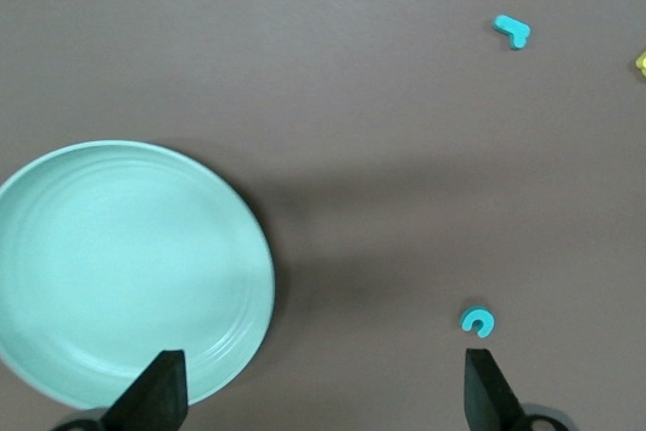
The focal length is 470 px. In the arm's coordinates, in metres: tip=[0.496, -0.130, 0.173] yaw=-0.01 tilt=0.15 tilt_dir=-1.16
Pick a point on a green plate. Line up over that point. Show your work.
Green plate: pixel (116, 253)
Going straight down, the gripper lands at: (326, 210)
Offset right in the picture ≈ -0.150 m
Offset up in the picture ≈ -0.024 m
Picture right, in the arm's axes = (cos(yaw), sin(yaw)) = (cos(-0.01), sin(-0.01)) = (1.000, -0.010)
Picture up, in the arm's axes = (-sin(yaw), cos(yaw)) = (0.010, 1.000)
Move = offset right * picture right + offset up * picture up = -0.150 * (1.000, -0.010) + (-0.024) * (0.010, 1.000) = (-0.150, -0.022) m
New position = tip + move = (0.496, -0.130) + (-0.150, -0.022) = (0.346, -0.152) m
Length of the move = sqrt((-0.150)^2 + (-0.022)^2) = 0.152 m
Lined up already (within 0.02 m)? 0.152 >= 0.02, so no
